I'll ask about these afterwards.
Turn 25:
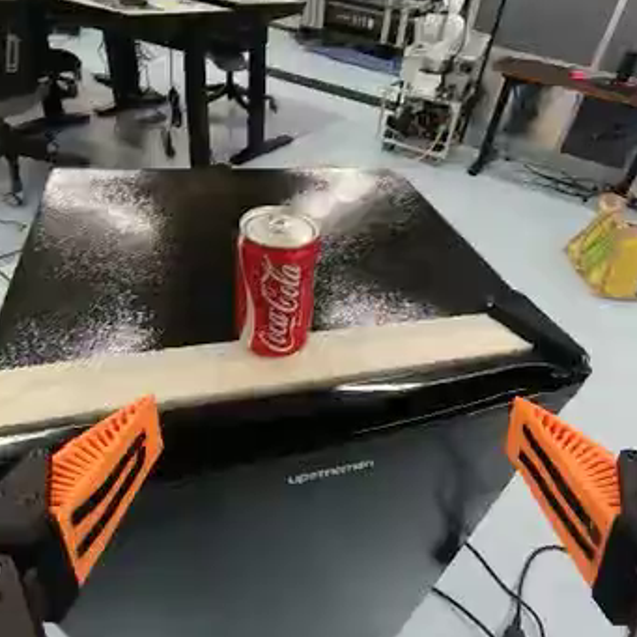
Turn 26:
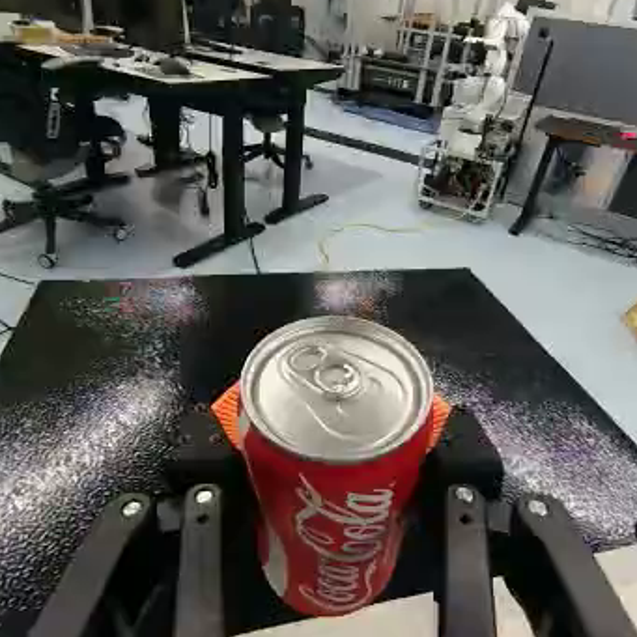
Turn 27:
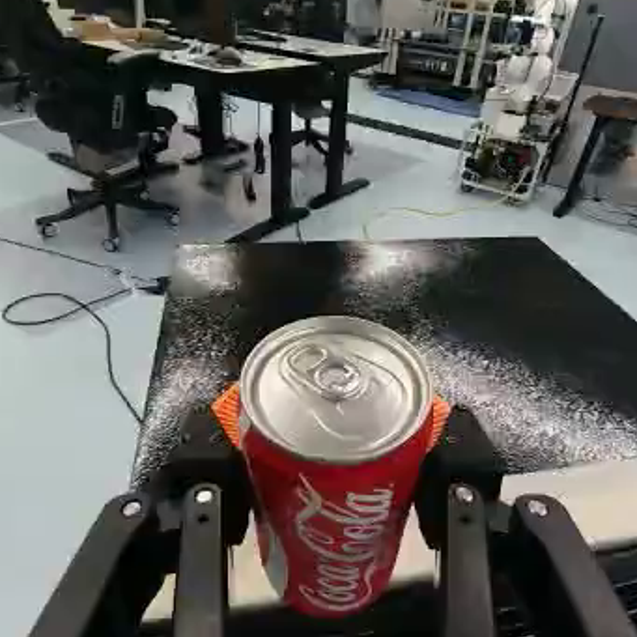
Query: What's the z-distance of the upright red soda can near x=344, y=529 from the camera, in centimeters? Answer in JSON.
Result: {"value_cm": 13.7}
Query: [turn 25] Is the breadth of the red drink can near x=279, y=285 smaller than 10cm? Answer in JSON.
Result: {"value": true}
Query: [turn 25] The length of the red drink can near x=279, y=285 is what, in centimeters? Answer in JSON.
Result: {"value_cm": 11.2}
